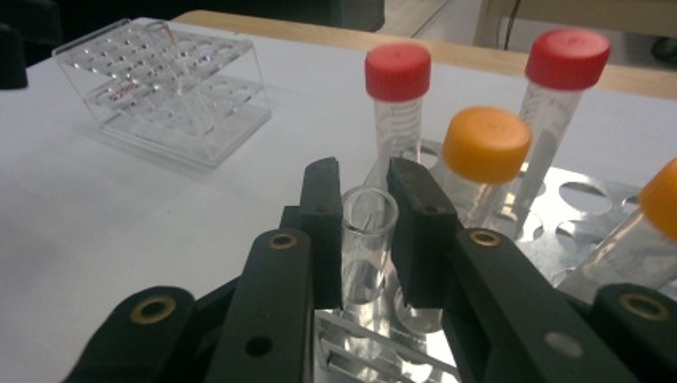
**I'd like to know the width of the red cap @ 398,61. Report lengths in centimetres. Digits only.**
2.0

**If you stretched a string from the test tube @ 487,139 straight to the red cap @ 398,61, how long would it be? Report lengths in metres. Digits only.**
0.039

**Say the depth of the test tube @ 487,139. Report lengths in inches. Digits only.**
3.4

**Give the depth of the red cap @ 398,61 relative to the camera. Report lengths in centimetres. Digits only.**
10.7

